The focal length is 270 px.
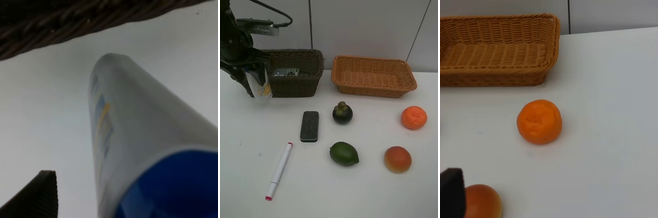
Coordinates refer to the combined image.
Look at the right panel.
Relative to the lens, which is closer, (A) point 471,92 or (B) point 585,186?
(B) point 585,186

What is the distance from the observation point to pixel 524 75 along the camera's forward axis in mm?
514

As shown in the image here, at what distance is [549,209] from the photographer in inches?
14.76

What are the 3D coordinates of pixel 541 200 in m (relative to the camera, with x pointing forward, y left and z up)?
(0.384, 0.010, -0.128)

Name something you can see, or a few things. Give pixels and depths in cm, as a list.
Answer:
- orange [539,122]: 41.9 cm

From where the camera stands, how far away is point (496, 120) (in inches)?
19.71

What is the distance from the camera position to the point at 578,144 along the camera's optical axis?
0.44 metres

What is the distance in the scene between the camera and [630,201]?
14.50 inches

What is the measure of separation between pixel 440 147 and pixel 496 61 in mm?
236

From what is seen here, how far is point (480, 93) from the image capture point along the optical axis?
555 mm

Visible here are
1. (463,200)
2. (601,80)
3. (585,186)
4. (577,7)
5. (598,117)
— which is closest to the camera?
(463,200)

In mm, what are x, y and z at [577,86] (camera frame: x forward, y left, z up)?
(539, -57, 45)

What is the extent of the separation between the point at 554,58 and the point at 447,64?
0.889 feet

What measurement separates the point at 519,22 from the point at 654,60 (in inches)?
12.05

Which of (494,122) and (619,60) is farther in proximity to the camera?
(619,60)

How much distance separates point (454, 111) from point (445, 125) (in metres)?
0.04

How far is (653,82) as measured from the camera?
52.4 cm

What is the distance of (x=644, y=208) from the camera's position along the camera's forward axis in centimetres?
36.0
